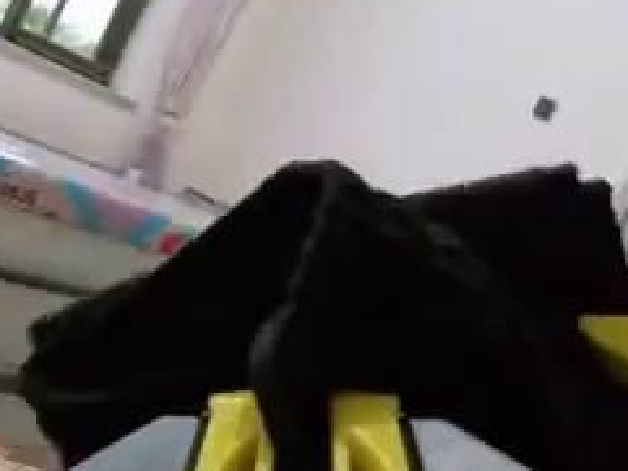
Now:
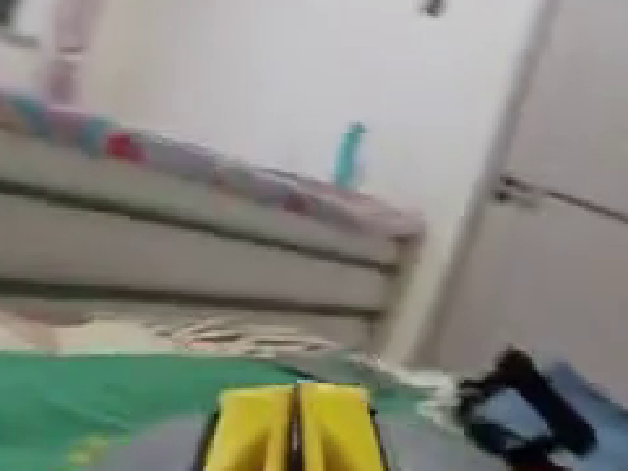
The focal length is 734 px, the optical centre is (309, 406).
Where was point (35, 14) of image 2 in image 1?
[137, 75]
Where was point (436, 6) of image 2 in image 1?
[548, 109]
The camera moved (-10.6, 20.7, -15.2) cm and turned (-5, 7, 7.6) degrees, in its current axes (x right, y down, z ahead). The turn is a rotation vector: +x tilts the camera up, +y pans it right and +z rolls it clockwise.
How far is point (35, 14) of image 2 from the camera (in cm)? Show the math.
In image 1: (137, 75)
Lens distortion: too large to triangulate
Depth by eye ≈ 353.7 cm
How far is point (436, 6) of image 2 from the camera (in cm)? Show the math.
In image 1: (548, 109)
Lens distortion: too large to triangulate
Depth by eye ≈ 338.5 cm
